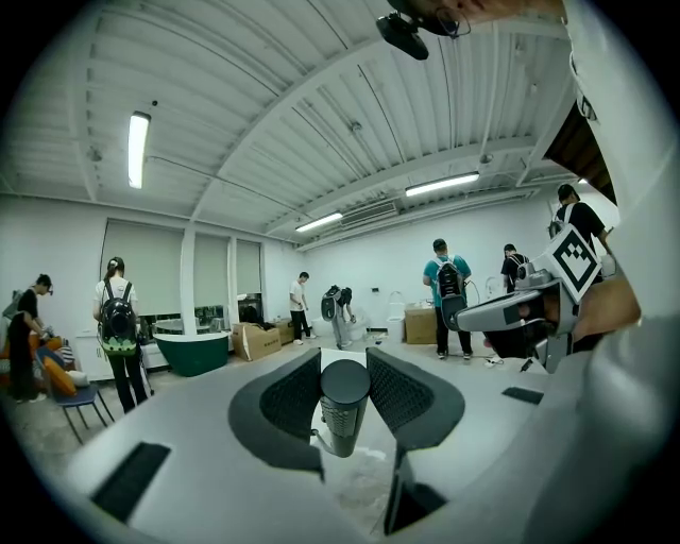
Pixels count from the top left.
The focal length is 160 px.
1. Can you tell how far pixel (295, 202) is from the camera? Roughly is fine.
2.8 m.
2. What's the camera's distance to pixel (476, 172)? Roughly is fine.
1.7 m.
3. Which is at a greater distance from the camera, pixel (196, 254) or pixel (286, 230)?
Pixel (286, 230).
4. Pixel (490, 274) — depth? Roughly is fine.
2.6 m.
5. How far from the camera would you say pixel (324, 341) is? Roughly is fine.
3.3 m.
6. What's the distance from my viewpoint to pixel (276, 187)? Roughly is fine.
2.3 m.
7. Quick check: how far is pixel (324, 341) from pixel (490, 274)? Roughly is fine.
3.8 m.
